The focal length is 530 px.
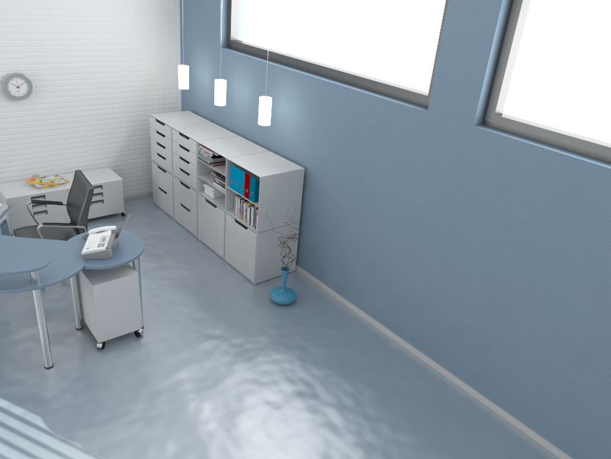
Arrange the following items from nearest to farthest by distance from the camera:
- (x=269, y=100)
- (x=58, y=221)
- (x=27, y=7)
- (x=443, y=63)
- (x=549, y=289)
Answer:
(x=549, y=289), (x=443, y=63), (x=269, y=100), (x=27, y=7), (x=58, y=221)

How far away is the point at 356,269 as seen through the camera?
488 centimetres

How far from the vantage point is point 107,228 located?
13.9 ft

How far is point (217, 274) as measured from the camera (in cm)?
540

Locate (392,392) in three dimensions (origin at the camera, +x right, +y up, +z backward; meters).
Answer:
(0.67, -1.26, -4.08)

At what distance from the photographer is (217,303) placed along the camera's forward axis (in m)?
4.94

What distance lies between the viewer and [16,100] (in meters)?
5.58

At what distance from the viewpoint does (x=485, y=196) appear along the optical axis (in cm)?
367

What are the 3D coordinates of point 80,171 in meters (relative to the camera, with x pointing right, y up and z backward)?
(-2.15, 0.56, -5.06)

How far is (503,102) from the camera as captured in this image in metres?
3.58

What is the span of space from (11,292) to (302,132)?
280cm

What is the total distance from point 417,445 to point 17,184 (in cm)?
487

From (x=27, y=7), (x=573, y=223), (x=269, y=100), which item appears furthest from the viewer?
(x=27, y=7)

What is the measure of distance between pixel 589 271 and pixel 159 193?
4.96m

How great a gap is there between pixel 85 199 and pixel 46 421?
198cm

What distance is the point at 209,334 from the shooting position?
4.52m

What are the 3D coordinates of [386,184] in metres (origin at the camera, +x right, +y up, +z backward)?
(0.67, 0.37, -4.36)

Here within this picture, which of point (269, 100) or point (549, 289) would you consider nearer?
point (549, 289)

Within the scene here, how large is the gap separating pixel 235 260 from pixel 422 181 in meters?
2.26

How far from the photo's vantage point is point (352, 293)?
5006 mm

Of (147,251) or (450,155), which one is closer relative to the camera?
(450,155)

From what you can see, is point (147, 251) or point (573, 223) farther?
point (147, 251)

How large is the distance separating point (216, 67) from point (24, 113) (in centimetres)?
212
